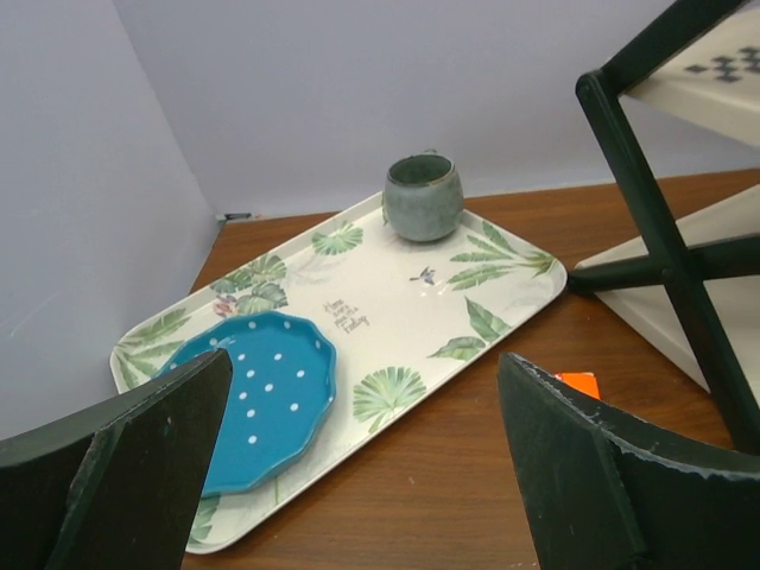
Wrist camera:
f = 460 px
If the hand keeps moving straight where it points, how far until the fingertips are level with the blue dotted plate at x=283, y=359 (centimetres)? Looks like 17.5 cm.
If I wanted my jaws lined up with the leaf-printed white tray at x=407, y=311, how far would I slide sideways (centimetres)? Should be 3.2 cm right.
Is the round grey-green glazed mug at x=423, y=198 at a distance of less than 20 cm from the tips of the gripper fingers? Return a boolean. false
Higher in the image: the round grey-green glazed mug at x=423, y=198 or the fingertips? In the image, the round grey-green glazed mug at x=423, y=198 appears higher than the fingertips.
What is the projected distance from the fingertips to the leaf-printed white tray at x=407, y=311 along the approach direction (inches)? The leaf-printed white tray at x=407, y=311: 9.2 in.
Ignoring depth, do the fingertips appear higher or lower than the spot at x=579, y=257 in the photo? The fingertips are lower in the photo.
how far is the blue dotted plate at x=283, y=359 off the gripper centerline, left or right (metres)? About 0.095 m left.
